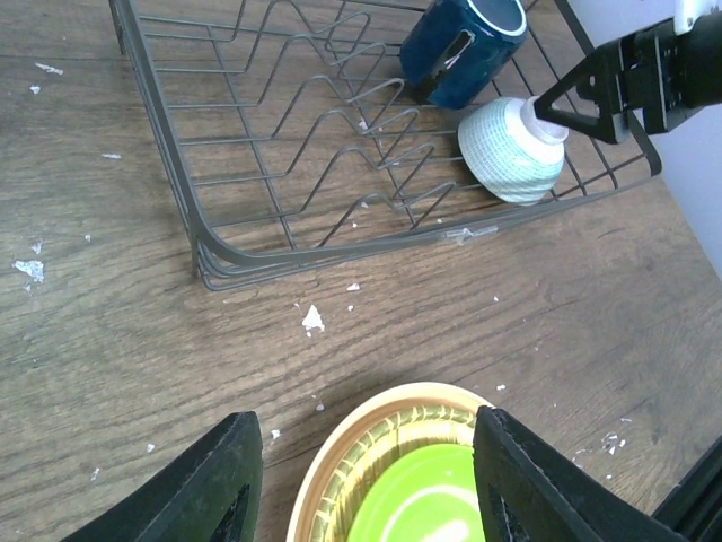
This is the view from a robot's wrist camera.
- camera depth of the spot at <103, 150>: 0.280 meters.
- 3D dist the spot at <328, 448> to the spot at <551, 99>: 0.304 meters.
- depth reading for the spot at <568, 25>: 0.695 meters.
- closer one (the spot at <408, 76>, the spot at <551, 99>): The spot at <551, 99>.
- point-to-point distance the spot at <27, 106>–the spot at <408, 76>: 0.303 meters.
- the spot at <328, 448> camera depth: 0.249 meters.
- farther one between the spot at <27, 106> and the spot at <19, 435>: The spot at <27, 106>.
